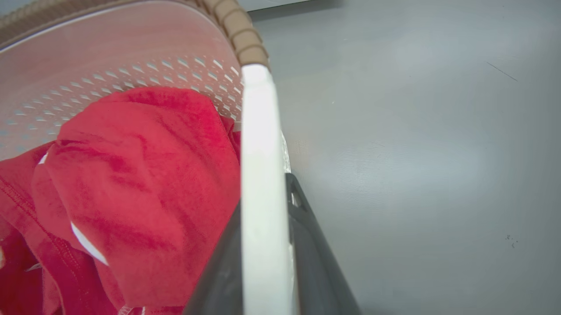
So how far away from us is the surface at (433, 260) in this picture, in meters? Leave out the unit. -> 0.293
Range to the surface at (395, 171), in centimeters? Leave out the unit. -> 30.0
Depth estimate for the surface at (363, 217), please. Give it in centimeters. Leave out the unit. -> 32.3
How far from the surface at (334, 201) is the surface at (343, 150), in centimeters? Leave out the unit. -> 8.9
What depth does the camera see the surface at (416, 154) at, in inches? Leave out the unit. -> 11.6
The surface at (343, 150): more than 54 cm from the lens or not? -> no
